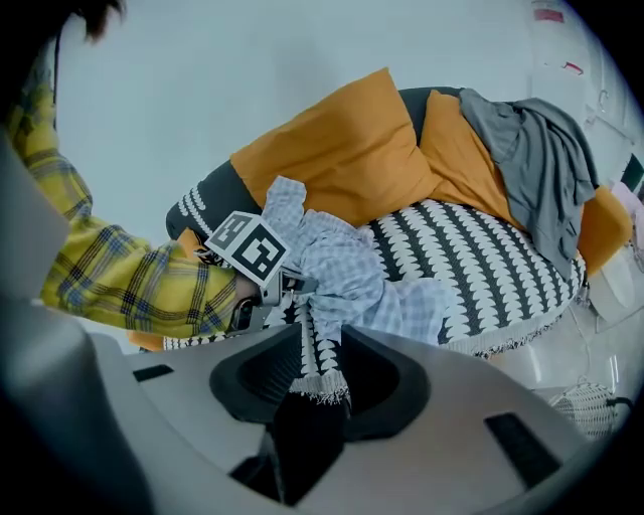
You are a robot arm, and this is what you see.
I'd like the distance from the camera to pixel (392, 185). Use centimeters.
Close to 30.3 cm.
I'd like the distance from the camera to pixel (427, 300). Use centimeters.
Close to 20.3 cm.
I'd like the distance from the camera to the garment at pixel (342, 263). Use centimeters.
Close to 26.5 cm.
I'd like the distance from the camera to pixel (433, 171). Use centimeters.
Close to 31.8 cm.
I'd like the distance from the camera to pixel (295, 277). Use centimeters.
Close to 22.8 cm.
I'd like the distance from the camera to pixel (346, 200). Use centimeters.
Close to 33.6 cm.
